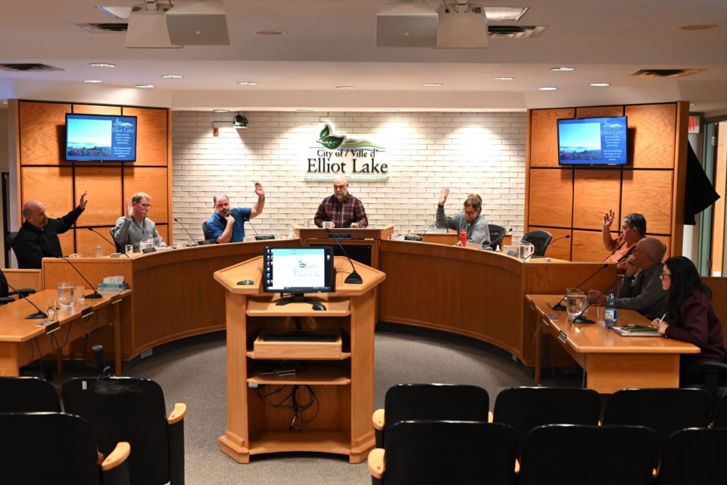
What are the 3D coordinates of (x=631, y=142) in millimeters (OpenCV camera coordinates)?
(3201, -1191, 9297)

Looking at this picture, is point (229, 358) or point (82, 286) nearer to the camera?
point (229, 358)

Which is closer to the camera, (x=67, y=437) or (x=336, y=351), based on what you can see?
(x=67, y=437)

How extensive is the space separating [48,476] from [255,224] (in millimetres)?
8884

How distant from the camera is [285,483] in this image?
4523 millimetres

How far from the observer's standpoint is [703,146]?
10359 millimetres

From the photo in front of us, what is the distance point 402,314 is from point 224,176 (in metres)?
4.62

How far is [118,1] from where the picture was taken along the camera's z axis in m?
5.06

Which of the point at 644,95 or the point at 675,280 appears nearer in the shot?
the point at 675,280

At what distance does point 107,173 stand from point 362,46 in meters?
4.65

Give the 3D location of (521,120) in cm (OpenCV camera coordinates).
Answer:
(231, -178, 1140)

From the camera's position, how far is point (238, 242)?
327 inches

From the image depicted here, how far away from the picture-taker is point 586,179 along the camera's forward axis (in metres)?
9.77

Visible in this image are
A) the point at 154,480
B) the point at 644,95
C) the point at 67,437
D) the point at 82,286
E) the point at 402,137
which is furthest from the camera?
the point at 402,137

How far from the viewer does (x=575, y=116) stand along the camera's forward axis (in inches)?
387

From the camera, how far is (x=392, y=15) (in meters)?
4.82

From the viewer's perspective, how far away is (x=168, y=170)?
10.4 m

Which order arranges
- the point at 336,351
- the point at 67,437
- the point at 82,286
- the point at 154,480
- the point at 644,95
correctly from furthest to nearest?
the point at 644,95 → the point at 82,286 → the point at 336,351 → the point at 154,480 → the point at 67,437

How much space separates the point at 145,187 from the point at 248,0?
18.5ft

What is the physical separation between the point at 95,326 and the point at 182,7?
280 cm

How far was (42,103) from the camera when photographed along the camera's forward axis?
927 cm

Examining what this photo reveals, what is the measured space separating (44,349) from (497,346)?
13.2 feet

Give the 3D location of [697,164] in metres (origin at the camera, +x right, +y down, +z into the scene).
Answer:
(3.90, -0.90, 9.06)
